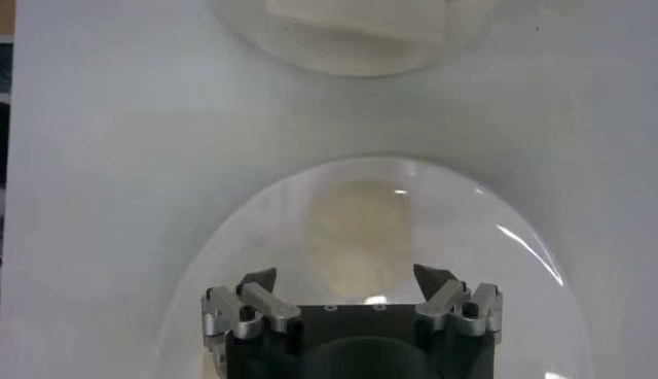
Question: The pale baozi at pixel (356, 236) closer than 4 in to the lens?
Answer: No

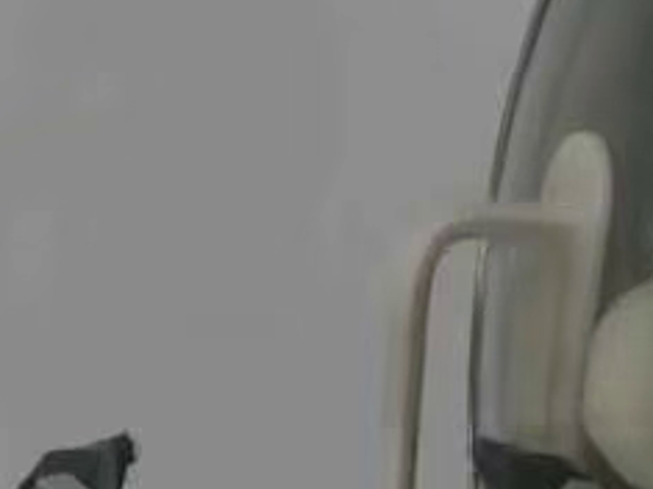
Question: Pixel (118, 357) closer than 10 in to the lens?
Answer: No

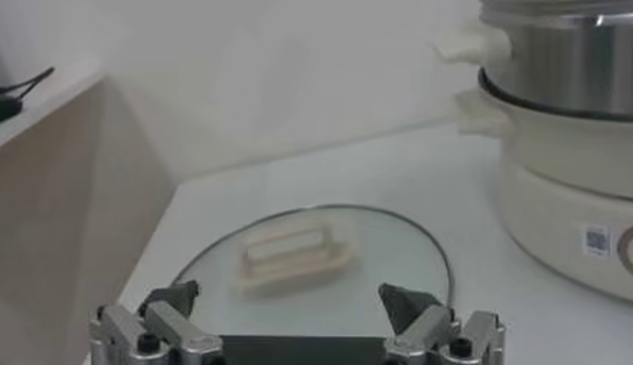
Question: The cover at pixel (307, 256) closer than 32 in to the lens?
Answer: Yes

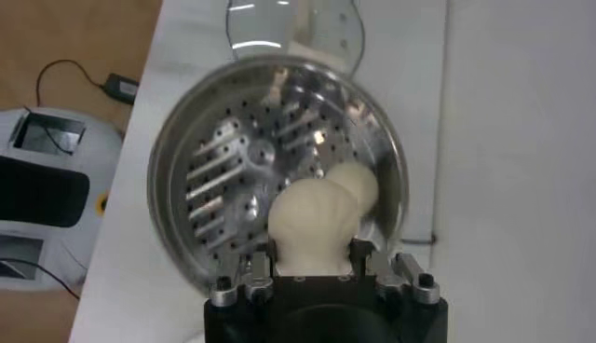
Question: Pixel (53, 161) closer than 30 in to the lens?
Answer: No

